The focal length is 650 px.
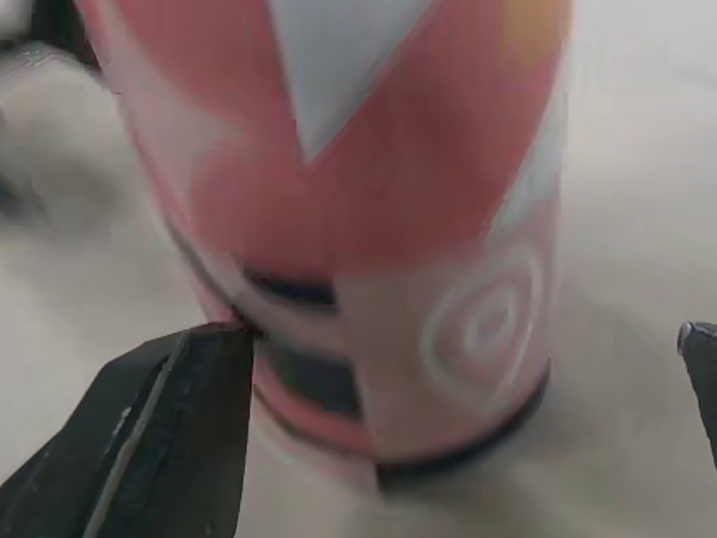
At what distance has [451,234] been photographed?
85mm

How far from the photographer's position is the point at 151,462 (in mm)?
64

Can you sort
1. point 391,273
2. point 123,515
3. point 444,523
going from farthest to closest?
point 444,523, point 391,273, point 123,515

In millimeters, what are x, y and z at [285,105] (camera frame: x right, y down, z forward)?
(-8, -18, 71)

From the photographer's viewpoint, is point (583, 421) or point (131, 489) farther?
point (583, 421)

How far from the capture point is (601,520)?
0.375 ft

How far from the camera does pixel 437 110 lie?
72 mm

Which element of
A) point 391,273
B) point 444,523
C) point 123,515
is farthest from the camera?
point 444,523

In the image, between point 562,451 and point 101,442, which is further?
point 562,451

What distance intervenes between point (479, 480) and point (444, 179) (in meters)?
0.07

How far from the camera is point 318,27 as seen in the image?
0.07 metres

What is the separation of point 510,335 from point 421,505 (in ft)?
0.13

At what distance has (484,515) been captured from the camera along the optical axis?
11.9 centimetres

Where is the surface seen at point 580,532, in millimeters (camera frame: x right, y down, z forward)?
(40, 47, 114)

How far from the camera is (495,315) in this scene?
3.95 inches

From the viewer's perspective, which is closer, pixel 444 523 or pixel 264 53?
pixel 264 53

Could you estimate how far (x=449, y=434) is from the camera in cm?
11.7

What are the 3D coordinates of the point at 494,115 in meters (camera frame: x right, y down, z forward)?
(0.016, -0.018, 0.077)

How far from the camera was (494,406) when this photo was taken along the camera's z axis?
4.64 inches

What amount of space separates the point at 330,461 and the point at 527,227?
0.07 m

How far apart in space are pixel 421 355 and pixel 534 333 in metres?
0.03

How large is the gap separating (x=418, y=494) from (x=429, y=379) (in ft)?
0.11

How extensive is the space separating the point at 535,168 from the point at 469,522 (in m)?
0.07
